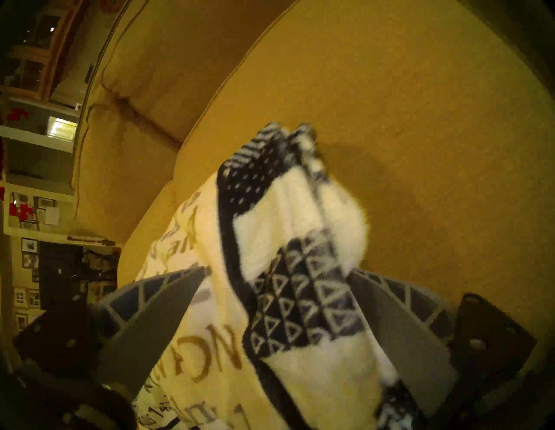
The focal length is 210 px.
Which object, pixel (x=231, y=68) or pixel (x=454, y=152), has more distance to the camera?
A: pixel (x=231, y=68)
B: pixel (x=454, y=152)
A
Less than 80 cm from the camera: is that where pixel (x=191, y=171) is?
A: Yes
B: No
A
What's the range from the camera to pixel (x=449, y=243)?
A: 30.5 cm
B: 13.1 cm
C: 20.0 cm
B
How do pixel (x=200, y=15) and pixel (x=437, y=162) compare, which is closer to the camera?
A: pixel (x=437, y=162)
B: pixel (x=200, y=15)
A
What's the depth of pixel (x=145, y=85) in this frame?
A: 40.4 cm
B: 99.1 cm
C: 155.3 cm
D: 63.3 cm
A
I'd like to know the distance between pixel (x=145, y=85) and pixel (x=191, y=171).
A: 22.9 cm
B: 40.6 cm
A
